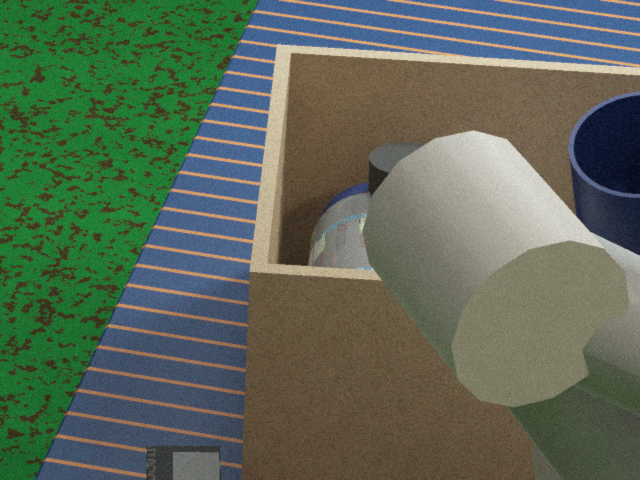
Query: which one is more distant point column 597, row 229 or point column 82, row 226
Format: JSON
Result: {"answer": "point column 82, row 226"}
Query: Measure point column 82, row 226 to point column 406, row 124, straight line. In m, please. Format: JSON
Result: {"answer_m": 1.40}
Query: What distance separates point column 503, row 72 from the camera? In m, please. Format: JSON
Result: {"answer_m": 1.80}
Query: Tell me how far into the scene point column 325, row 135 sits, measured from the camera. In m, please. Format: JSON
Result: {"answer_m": 1.84}
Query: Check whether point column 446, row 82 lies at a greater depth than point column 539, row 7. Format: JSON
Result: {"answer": false}
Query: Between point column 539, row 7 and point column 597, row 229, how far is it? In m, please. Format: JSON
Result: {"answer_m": 0.55}
